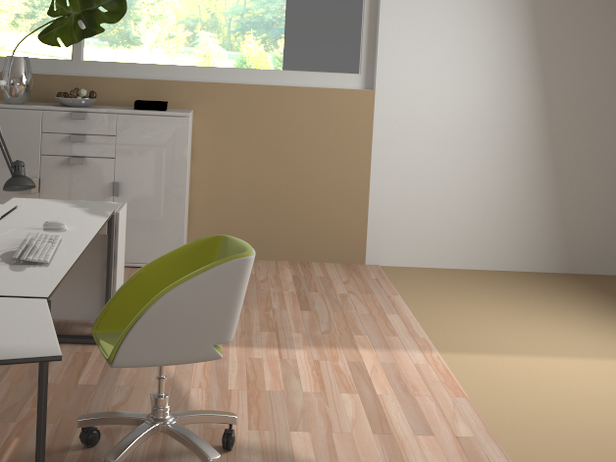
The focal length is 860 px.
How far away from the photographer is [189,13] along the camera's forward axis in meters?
6.20

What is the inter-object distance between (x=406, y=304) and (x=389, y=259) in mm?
998

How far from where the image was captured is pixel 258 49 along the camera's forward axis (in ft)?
20.7

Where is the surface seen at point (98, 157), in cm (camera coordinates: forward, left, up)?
(593, 145, 50)

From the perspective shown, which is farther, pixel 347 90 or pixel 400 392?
pixel 347 90

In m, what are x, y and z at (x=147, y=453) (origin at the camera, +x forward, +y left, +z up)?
(3.42, 0.61, -0.83)

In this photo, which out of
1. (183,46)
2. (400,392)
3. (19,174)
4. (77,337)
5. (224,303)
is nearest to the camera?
(224,303)

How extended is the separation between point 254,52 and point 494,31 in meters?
1.79

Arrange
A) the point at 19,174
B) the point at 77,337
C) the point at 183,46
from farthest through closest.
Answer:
1. the point at 183,46
2. the point at 77,337
3. the point at 19,174

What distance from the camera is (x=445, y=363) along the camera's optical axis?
4.62m

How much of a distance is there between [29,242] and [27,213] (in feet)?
2.39

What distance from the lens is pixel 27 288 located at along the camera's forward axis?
2.98 metres

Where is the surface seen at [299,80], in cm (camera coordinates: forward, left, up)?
(635, 6, 111)

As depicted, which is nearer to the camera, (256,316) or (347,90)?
(256,316)

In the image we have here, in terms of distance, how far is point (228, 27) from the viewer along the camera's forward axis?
246 inches

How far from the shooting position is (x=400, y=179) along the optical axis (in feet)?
21.3

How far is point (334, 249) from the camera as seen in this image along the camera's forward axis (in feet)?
21.5

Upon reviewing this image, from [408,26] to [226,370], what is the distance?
10.2ft

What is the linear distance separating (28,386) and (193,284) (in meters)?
1.28

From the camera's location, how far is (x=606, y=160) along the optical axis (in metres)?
6.58

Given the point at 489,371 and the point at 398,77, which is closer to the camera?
the point at 489,371

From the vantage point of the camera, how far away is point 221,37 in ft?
20.5

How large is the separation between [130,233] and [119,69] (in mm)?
1233
